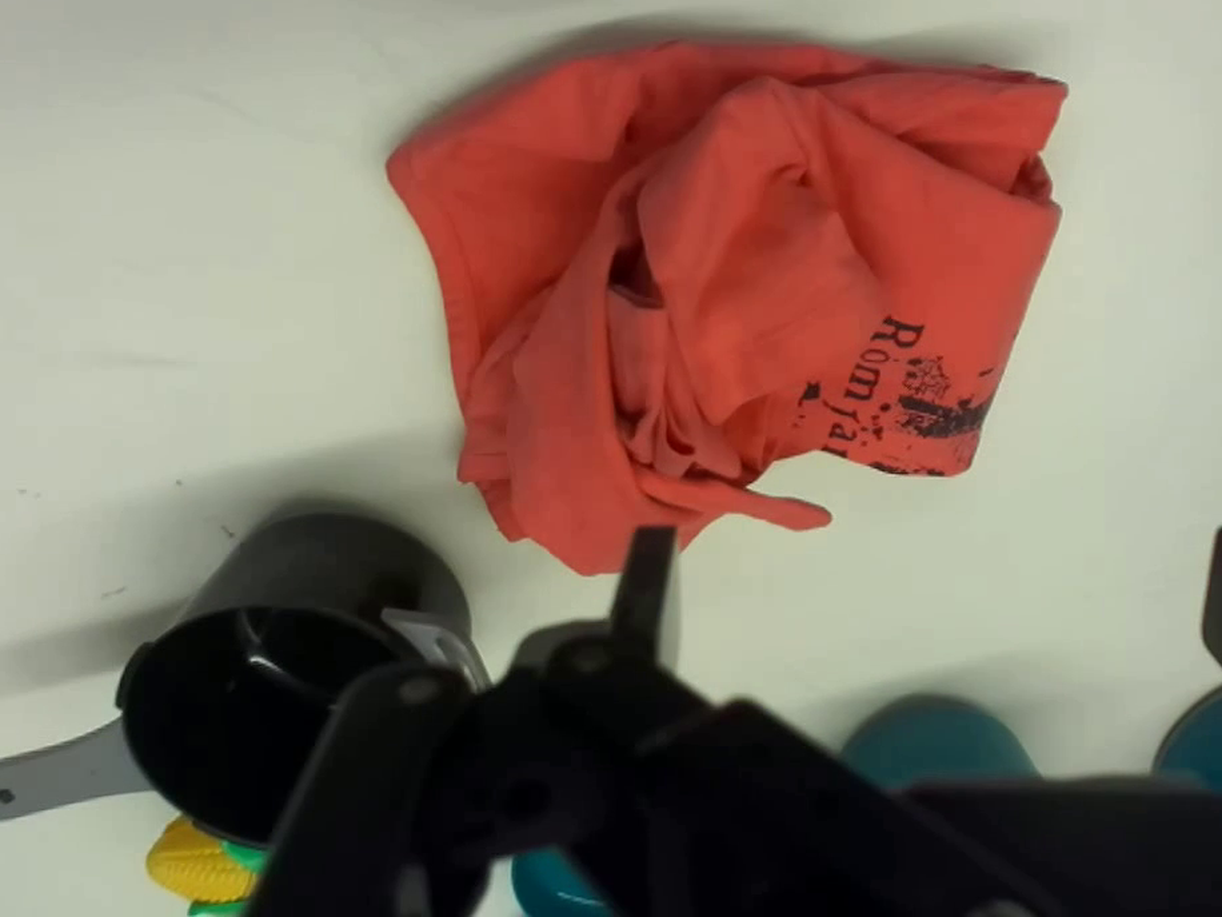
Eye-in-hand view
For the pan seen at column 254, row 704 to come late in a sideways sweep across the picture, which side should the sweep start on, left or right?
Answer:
right
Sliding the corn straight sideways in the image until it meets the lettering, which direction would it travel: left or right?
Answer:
right
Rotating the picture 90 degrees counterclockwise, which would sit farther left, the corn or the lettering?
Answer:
the lettering
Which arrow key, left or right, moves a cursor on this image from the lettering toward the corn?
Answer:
left
